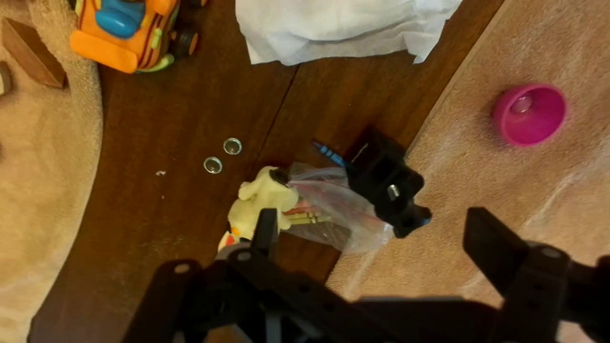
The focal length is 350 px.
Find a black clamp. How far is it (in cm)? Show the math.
Pixel: (381, 186)
Edges: (368, 201), (407, 165)
Size in the image = √((407 − 368)² + (201 − 165)²) = 53 px
Actual size ≈ 4.7 cm
Depth = focal length × actual size ÷ size in the image = 350 × 4.7 ÷ 53 = 31.0 cm
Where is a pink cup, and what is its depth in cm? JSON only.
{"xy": [529, 119], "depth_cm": 34.1}
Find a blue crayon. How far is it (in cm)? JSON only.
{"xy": [329, 153], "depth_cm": 37.0}
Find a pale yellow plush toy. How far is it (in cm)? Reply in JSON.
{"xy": [259, 200], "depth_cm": 35.6}
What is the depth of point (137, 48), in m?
0.27
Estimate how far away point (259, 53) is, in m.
0.32
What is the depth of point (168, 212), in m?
0.41
